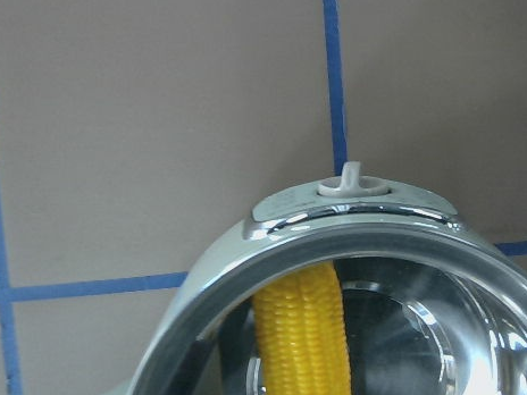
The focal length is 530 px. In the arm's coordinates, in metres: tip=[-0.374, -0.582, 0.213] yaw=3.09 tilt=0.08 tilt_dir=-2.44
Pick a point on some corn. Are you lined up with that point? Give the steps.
Corn: pixel (298, 310)
Where the gripper would land: (334, 229)
Gap right in the image ≈ -0.025 m
Gap up in the image ≈ -0.024 m
Image right, in the arm's axes = (cos(yaw), sin(yaw)) = (cos(3.09), sin(3.09)) = (-0.999, 0.052)
Image up, in the arm's axes = (-sin(yaw), cos(yaw)) = (-0.052, -0.999)
Move = gap right × image right + gap up × image up = -0.025 × (-0.999, 0.052) + (-0.024) × (-0.052, -0.999) = (0.026, 0.023) m
Goal = tip + move = (-0.374, -0.582) + (0.026, 0.023) = (-0.348, -0.559) m
Length of the move = √(0.026² + 0.023²) = 0.035 m
Lined up (within 0.02 m)? 0.035 ≥ 0.02, so no
